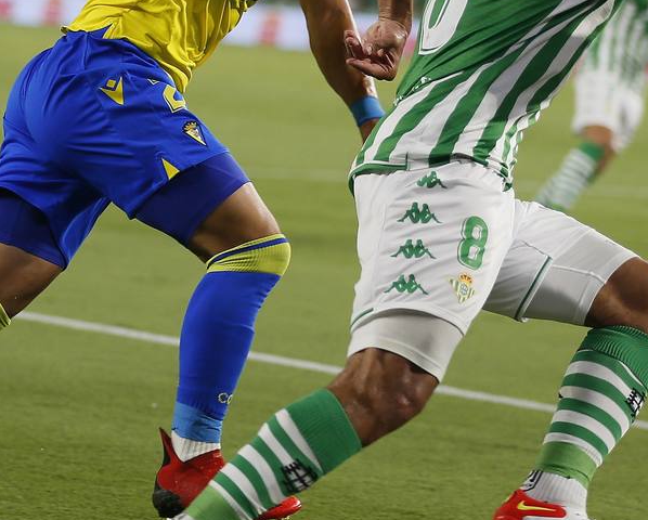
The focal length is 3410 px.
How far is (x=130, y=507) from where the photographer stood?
9885 mm

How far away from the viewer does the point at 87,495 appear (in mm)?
10040

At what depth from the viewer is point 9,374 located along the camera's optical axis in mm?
13322

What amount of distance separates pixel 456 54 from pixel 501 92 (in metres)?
0.15

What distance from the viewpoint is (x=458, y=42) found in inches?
325

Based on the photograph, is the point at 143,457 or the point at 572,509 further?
the point at 143,457

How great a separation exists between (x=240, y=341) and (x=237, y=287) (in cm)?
19

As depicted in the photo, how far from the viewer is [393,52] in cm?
865

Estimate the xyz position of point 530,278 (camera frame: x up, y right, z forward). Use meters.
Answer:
(-0.05, 0.52, 8.54)

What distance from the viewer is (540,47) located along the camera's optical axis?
8.19 meters

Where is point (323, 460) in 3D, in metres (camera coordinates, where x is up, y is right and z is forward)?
(-0.46, 0.00, 7.79)

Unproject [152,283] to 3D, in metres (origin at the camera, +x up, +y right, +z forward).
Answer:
(-0.12, -0.91, 18.04)

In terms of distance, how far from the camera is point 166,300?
17.1m

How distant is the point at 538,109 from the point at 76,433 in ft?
11.9

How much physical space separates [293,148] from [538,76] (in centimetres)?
2316

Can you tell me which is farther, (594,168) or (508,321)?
(594,168)

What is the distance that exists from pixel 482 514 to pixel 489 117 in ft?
7.57

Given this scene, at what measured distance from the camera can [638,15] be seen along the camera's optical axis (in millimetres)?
22867

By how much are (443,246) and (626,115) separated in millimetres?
15525

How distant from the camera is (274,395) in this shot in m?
13.2

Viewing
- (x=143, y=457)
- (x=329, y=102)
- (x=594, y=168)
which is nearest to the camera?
(x=143, y=457)

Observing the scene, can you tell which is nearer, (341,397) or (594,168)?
(341,397)

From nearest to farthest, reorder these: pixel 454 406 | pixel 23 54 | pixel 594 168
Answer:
pixel 454 406, pixel 594 168, pixel 23 54
